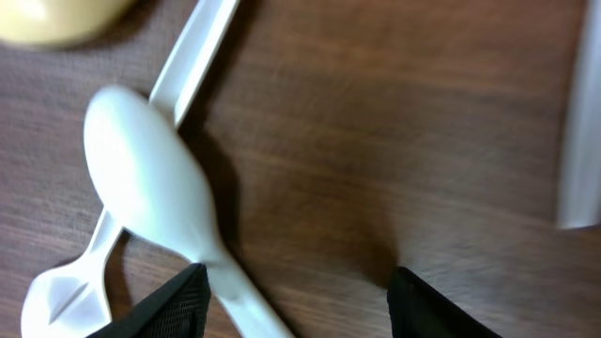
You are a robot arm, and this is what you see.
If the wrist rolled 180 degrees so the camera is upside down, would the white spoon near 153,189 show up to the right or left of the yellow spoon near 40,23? left
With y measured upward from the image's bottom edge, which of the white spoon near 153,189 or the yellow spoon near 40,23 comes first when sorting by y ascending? the white spoon
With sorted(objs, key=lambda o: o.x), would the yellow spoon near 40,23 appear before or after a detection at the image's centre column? before
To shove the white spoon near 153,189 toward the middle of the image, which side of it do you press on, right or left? left
